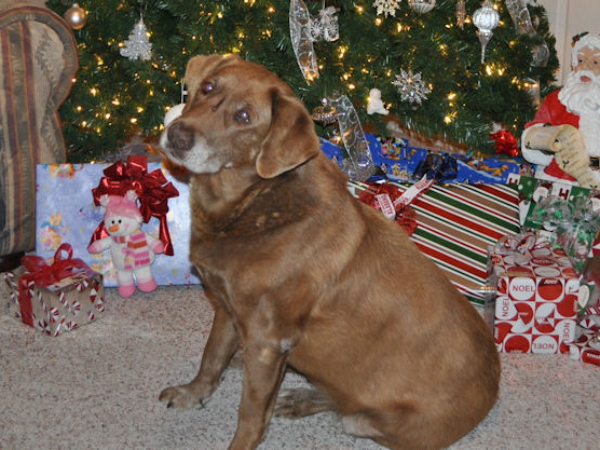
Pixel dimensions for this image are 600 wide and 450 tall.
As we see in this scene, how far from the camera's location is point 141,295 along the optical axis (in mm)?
2701

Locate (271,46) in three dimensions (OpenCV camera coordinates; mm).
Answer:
(-115, -714, 2811)

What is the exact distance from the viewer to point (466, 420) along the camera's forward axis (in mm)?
1775

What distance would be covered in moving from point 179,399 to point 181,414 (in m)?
0.04

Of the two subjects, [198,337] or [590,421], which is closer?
[590,421]

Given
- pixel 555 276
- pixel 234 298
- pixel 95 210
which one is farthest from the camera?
pixel 95 210

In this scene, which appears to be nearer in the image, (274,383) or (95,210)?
(274,383)

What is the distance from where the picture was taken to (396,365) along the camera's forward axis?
5.66ft

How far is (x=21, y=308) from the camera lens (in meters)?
2.45

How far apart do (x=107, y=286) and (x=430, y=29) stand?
1657mm

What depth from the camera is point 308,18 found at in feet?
8.78

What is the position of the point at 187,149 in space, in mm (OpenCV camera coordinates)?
(-262, -175, 1630)

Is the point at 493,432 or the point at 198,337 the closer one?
the point at 493,432

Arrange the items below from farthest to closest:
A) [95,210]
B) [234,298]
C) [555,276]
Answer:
1. [95,210]
2. [555,276]
3. [234,298]

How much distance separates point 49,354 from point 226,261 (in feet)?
2.99

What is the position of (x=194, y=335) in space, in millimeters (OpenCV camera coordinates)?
(-364, 380, 2426)

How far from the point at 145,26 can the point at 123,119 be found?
406mm

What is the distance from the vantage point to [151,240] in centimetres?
265

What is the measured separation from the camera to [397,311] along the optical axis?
171cm

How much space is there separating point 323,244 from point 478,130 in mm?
1525

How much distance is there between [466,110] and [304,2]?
82cm

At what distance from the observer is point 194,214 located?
1.81 m

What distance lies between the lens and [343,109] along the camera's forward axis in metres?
2.84
